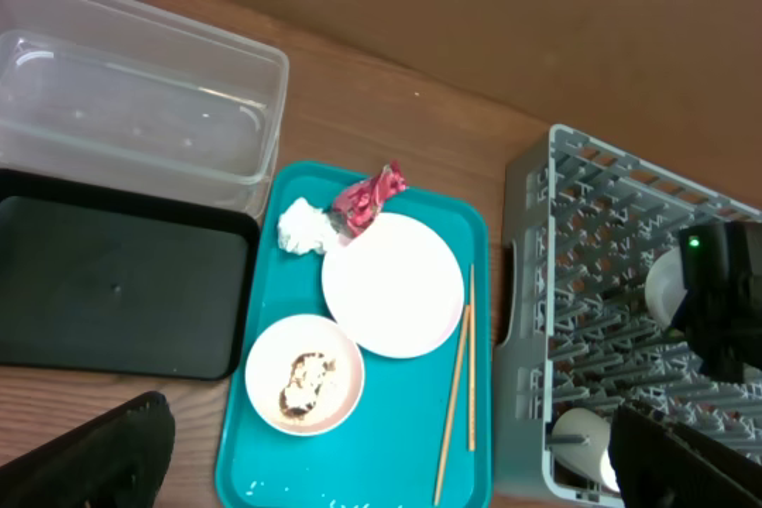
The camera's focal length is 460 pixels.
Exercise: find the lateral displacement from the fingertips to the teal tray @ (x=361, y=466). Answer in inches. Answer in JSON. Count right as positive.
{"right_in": -1.4}
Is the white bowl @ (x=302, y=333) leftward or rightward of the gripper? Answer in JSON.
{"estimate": "left"}
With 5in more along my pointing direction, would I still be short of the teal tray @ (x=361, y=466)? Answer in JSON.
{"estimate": true}
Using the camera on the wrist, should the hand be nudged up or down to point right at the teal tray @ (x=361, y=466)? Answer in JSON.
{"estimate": "down"}
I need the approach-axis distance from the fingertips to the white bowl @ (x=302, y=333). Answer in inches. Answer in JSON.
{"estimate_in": 13.1}
